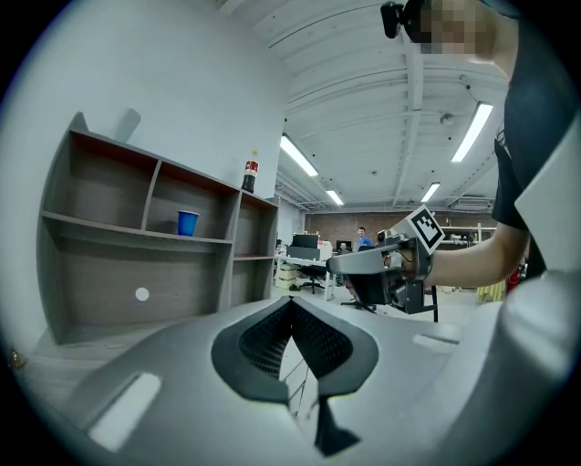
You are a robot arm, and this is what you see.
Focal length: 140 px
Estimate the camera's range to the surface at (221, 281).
0.53m
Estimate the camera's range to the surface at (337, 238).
5.41m
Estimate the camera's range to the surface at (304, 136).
2.07m
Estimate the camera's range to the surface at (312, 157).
2.77m
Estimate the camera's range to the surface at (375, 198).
4.27m
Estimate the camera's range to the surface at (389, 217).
4.73m
